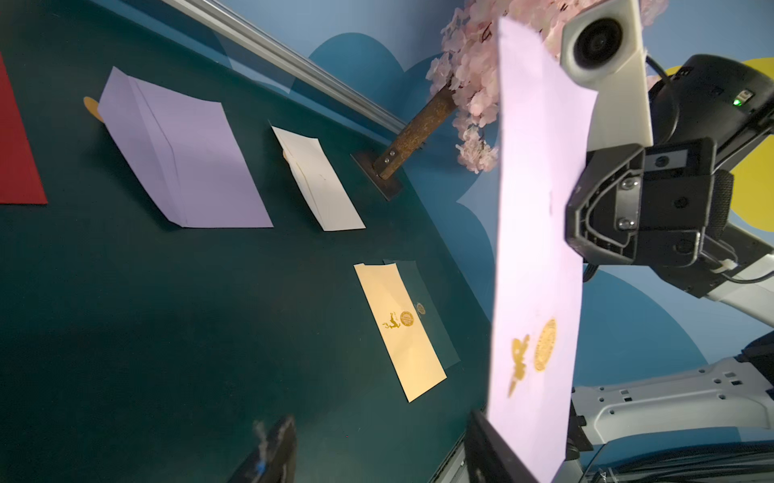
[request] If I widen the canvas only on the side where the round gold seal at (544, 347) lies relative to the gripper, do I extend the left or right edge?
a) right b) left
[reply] a
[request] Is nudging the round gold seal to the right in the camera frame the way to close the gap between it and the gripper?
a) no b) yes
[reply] a
